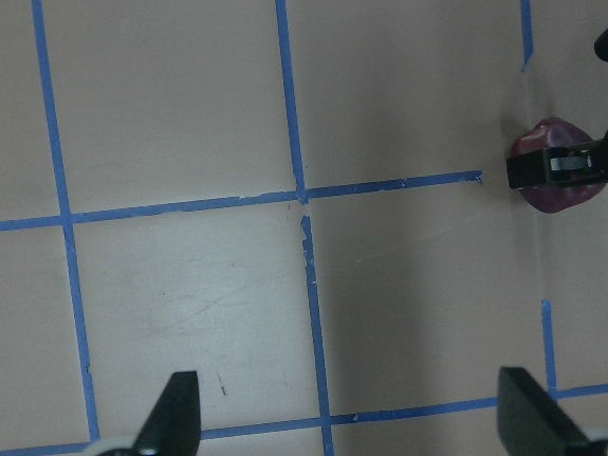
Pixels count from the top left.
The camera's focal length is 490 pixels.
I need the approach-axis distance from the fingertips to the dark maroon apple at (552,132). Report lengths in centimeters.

30 centimeters.

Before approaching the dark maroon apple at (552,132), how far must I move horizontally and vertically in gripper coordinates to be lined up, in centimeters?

21 centimeters to the right, 9 centimeters up.

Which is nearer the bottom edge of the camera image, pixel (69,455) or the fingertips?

Pixel (69,455).

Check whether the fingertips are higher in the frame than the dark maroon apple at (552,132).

No.

